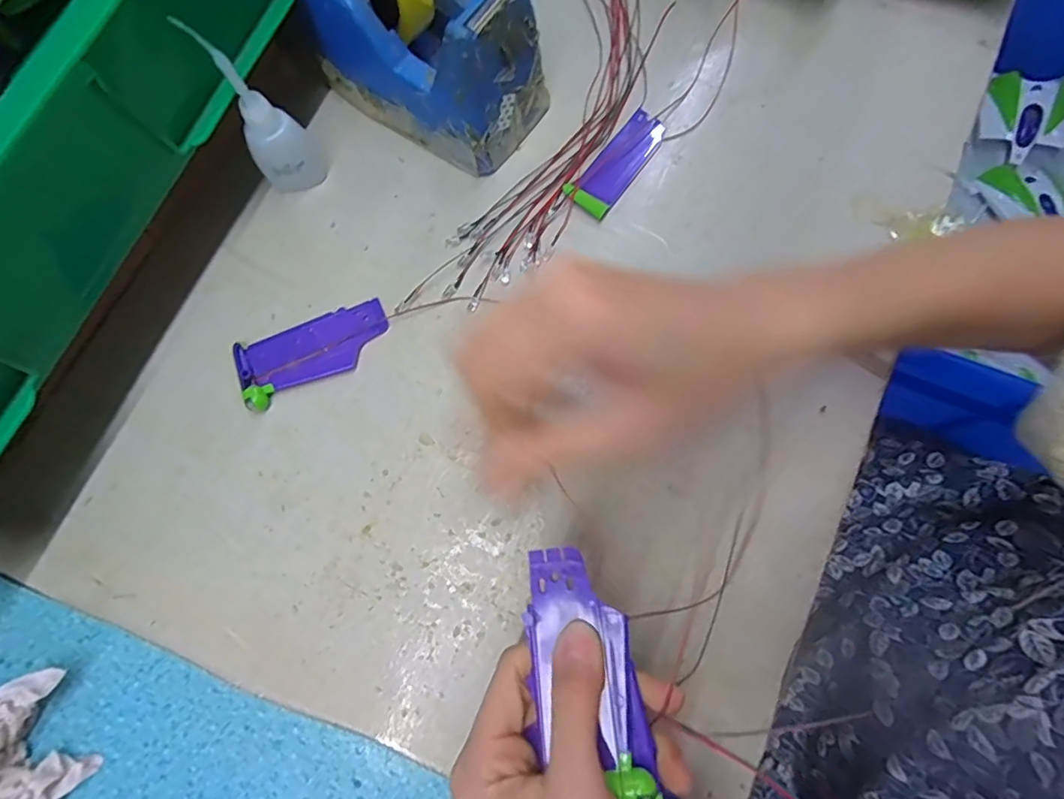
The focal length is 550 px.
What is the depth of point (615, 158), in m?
0.345
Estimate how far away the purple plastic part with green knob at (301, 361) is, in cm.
32.2
